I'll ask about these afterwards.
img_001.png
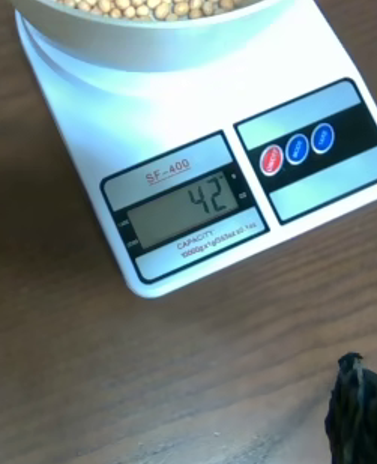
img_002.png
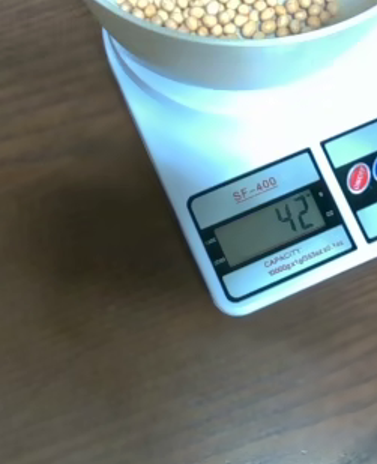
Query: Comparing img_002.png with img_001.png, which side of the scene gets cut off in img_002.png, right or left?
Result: Right
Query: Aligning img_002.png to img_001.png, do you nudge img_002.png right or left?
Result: Left
